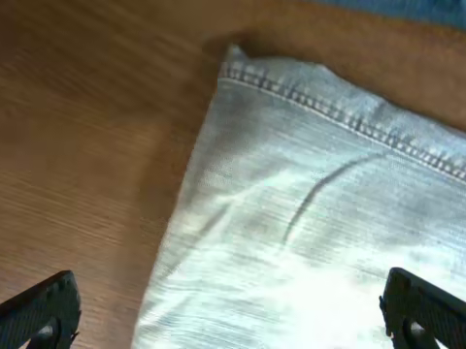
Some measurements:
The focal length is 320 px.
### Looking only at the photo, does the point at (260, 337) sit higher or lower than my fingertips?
lower

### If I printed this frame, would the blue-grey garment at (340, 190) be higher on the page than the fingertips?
yes

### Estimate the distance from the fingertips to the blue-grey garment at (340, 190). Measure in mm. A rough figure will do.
105 millimeters

